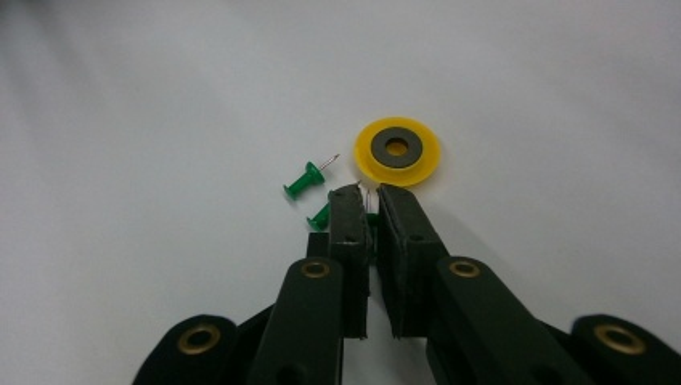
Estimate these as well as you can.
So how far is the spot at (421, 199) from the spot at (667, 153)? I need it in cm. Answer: 9
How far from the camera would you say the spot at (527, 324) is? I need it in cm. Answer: 5
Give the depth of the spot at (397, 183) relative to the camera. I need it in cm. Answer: 12
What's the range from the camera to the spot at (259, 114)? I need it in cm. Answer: 14
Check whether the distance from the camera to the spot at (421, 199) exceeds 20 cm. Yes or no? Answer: No.
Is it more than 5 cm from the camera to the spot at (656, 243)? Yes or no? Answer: Yes.
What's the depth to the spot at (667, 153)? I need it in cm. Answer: 12
